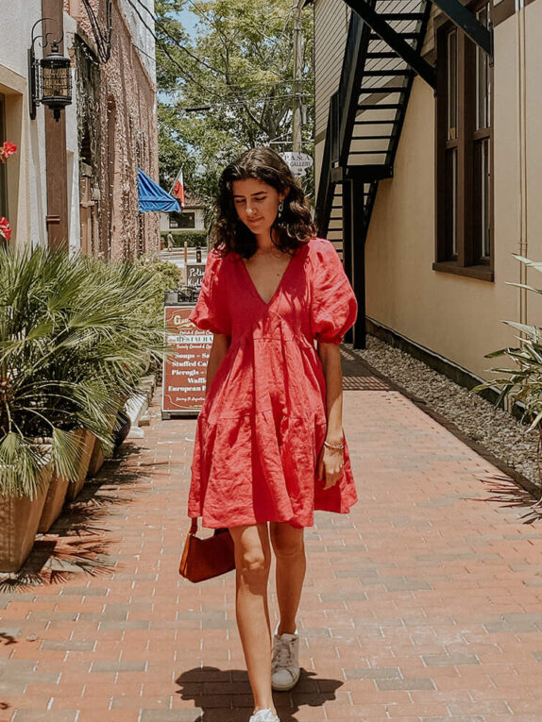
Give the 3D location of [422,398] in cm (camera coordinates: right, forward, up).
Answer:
(134, 978, -32)

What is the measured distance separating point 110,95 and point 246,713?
402 inches

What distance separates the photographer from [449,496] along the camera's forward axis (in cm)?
635

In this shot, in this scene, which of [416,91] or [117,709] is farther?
[416,91]

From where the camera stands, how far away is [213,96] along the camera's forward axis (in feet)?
107

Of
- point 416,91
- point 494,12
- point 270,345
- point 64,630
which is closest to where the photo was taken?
point 270,345

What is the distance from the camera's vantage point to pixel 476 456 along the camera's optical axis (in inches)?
293

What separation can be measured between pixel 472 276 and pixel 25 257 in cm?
502

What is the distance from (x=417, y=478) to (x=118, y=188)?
8.37 m

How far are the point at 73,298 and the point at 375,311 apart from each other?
35.3ft

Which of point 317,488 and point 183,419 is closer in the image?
point 317,488

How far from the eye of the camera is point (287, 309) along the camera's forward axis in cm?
345

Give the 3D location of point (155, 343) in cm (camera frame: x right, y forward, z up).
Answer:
(-68, 637, 11)

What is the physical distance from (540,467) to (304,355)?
3.77m

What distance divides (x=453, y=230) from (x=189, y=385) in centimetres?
393

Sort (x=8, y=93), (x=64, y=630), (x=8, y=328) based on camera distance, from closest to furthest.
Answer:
(x=64, y=630) → (x=8, y=328) → (x=8, y=93)

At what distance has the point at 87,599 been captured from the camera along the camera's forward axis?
468 cm

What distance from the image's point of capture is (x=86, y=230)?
10941 millimetres

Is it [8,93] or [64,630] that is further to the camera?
[8,93]

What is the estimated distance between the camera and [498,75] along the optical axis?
8899mm

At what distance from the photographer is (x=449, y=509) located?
6.09 metres

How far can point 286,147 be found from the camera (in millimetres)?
33429

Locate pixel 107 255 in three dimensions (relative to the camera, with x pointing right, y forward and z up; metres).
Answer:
(-1.90, 12.43, 1.23)
